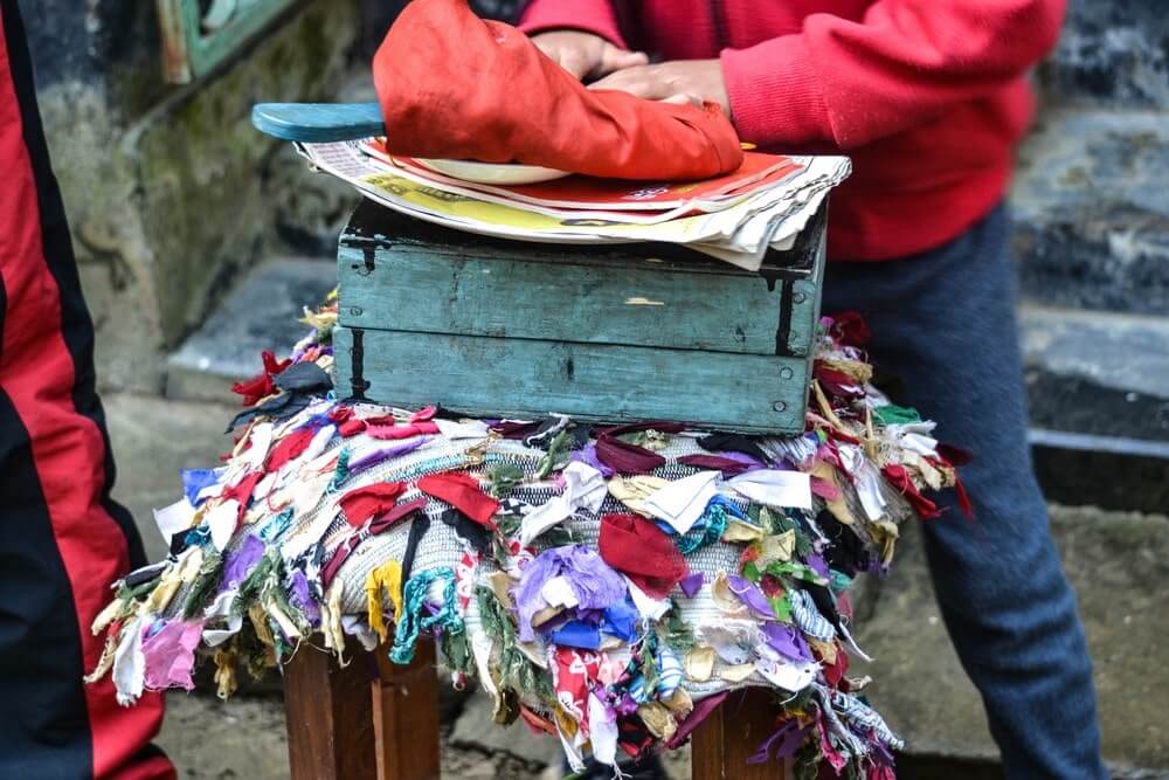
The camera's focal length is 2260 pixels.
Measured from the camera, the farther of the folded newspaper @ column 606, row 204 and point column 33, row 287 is point column 33, row 287.
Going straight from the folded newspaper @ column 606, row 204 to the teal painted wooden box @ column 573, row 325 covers 0.1 m.
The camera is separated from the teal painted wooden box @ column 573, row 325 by 1.5 m.
